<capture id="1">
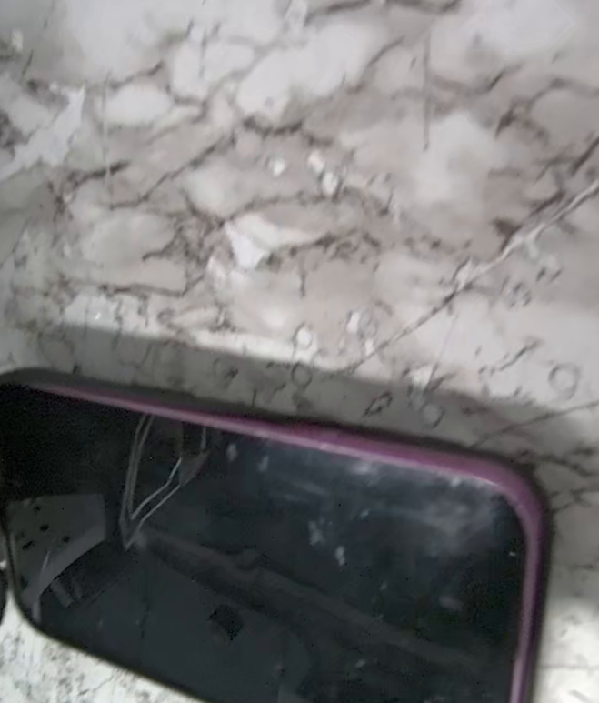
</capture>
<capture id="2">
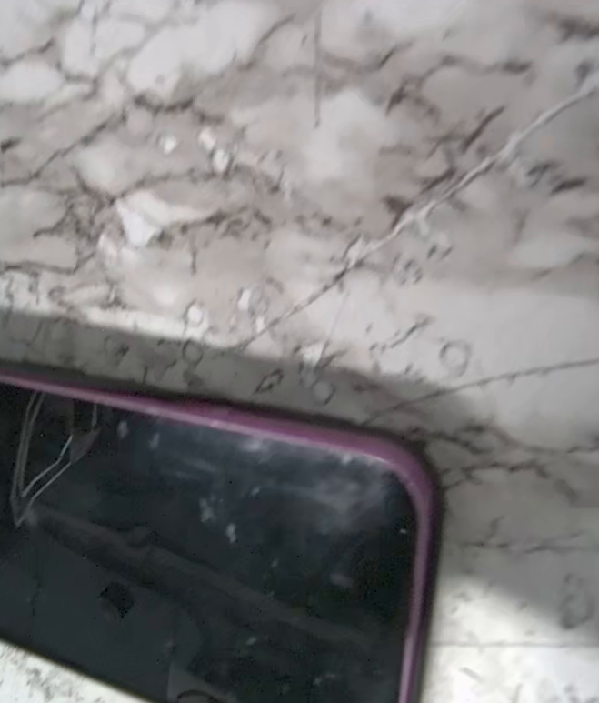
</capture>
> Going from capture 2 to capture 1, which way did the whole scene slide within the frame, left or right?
right
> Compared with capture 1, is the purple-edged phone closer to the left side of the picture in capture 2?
yes
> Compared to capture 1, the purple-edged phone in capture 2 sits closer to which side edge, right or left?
left
